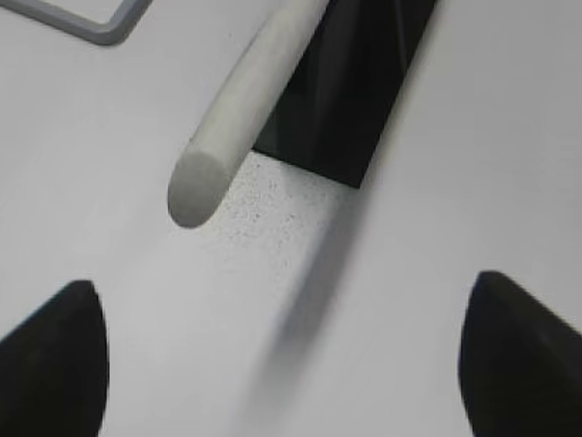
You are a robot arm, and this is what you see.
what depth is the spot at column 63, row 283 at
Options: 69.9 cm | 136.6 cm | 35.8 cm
35.8 cm

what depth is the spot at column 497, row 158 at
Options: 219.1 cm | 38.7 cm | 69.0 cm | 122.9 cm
38.7 cm

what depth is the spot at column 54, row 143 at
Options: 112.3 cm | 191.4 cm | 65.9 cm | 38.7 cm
38.7 cm

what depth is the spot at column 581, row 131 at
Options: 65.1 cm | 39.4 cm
39.4 cm

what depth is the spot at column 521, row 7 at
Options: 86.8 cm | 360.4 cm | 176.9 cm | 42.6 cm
42.6 cm

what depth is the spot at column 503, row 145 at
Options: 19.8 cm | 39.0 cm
39.0 cm

